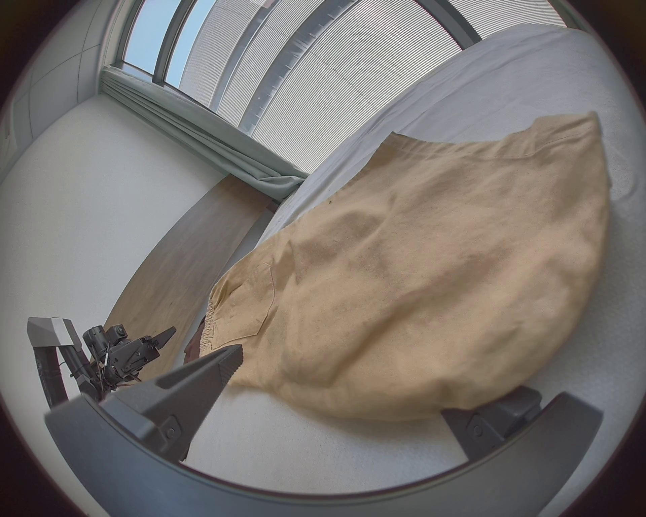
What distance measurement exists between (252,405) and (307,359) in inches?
4.87

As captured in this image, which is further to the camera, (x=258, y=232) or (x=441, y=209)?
(x=258, y=232)

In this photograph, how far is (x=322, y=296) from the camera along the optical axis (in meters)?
0.115

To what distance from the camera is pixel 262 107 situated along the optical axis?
83.7 cm

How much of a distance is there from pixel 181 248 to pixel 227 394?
0.914 meters

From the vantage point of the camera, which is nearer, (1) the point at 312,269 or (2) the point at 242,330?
(1) the point at 312,269

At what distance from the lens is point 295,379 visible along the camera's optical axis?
0.298 feet

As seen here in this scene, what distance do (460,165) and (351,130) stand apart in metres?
1.070

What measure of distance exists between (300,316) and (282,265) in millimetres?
117

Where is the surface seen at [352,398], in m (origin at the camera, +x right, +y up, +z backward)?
(0.014, -0.063, -0.066)

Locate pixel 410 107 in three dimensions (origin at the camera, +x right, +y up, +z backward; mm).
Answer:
(200, 343, -289)

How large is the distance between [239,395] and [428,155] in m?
0.329

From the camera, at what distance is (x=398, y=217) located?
0.319 ft

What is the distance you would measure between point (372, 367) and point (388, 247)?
2.29 inches

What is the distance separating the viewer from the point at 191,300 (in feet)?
2.441

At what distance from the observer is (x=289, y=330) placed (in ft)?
0.392

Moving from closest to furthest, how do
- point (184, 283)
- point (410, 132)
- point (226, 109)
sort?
point (410, 132) < point (184, 283) < point (226, 109)

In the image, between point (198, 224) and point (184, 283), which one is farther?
point (198, 224)

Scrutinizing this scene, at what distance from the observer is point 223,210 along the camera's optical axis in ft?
3.365

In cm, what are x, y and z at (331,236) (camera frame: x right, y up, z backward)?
(0.9, 2.2, -16.4)

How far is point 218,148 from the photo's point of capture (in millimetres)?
932

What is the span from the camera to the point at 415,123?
0.696 ft

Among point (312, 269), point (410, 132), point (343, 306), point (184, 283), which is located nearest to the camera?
point (343, 306)
